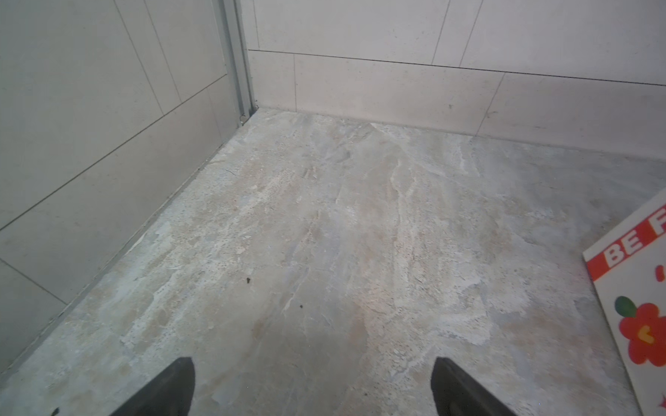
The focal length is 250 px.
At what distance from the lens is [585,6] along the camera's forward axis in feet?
1.08

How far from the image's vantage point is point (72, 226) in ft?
0.73

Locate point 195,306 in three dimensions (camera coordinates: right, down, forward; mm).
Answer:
(-111, 74, 187)

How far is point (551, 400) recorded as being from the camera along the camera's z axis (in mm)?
163

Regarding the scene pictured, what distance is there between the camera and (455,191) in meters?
0.30

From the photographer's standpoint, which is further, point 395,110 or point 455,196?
point 395,110

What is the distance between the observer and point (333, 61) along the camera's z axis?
414mm

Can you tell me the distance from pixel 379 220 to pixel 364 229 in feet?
0.07

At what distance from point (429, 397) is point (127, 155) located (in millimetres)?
362

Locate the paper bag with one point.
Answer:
[648,298]

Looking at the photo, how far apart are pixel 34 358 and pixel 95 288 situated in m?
0.05

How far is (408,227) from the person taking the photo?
0.857 ft

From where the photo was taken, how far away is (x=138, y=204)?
0.955ft

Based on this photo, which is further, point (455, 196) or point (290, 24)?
point (290, 24)

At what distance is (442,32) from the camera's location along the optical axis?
1.205 ft

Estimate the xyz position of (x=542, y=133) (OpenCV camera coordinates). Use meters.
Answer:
(0.314, -0.103, 0.416)

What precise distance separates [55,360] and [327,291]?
0.20 meters
